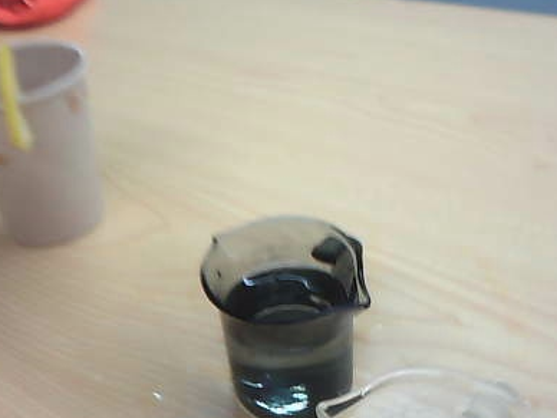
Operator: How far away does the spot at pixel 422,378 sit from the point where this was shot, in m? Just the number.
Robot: 0.268
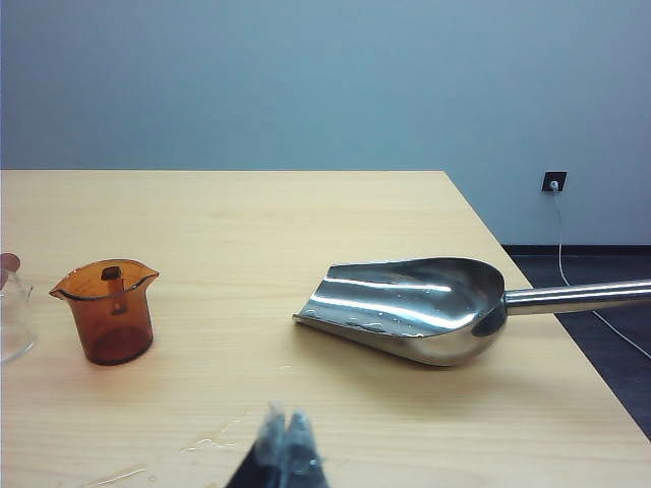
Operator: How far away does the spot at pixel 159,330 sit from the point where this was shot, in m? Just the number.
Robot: 0.386
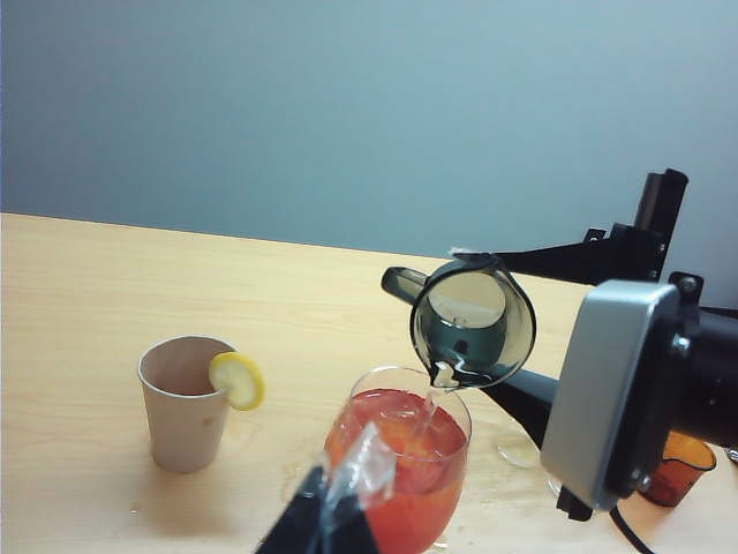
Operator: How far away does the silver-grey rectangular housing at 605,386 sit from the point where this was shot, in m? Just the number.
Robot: 0.162
